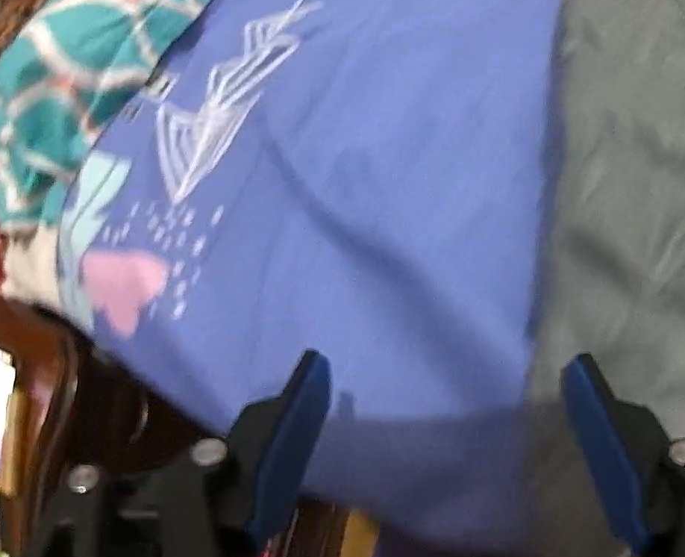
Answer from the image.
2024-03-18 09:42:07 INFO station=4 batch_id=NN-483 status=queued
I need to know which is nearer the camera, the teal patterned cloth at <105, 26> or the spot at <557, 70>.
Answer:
the spot at <557, 70>
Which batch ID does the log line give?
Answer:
NN-483
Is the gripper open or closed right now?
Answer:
Open, with its fingers apart
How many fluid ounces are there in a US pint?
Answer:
There are 16 US fluid ounces in one US pint.
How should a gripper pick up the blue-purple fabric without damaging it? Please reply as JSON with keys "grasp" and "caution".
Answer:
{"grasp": "pinch a loose edge or fold gently between the fingers", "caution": "lift slowly so the fabric does not snag or drag other things along"}
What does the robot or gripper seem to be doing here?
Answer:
It seems to be getting ready to handle or arrange some pieces of cloth.
